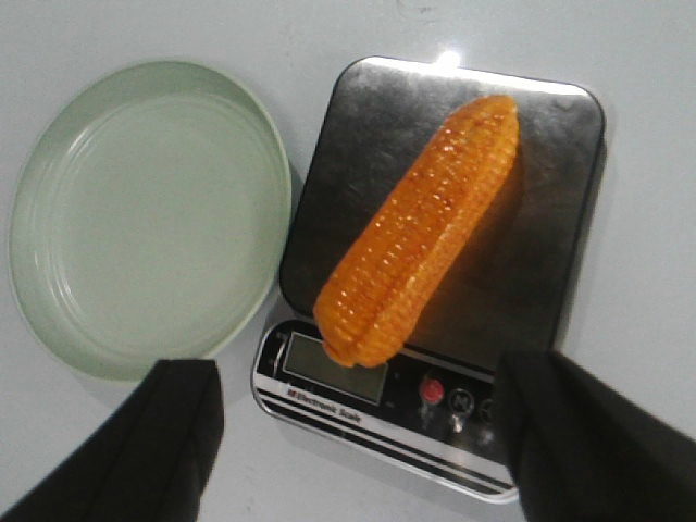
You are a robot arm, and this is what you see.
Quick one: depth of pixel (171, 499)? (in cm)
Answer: 7.7cm
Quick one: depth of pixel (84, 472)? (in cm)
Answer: 7.7cm
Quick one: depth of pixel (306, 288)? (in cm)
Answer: 27.4cm
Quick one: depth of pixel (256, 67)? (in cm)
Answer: 35.2cm
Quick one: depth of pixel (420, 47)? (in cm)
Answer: 32.2cm
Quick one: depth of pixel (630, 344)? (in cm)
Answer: 26.3cm
